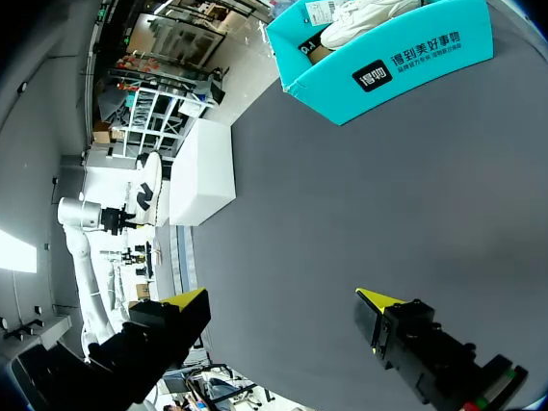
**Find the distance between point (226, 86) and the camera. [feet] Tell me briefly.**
9.5 feet from the camera.

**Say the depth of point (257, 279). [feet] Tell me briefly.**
Around 1.8 feet.

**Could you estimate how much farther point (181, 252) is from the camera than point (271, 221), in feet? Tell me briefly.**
Something like 2.4 feet.

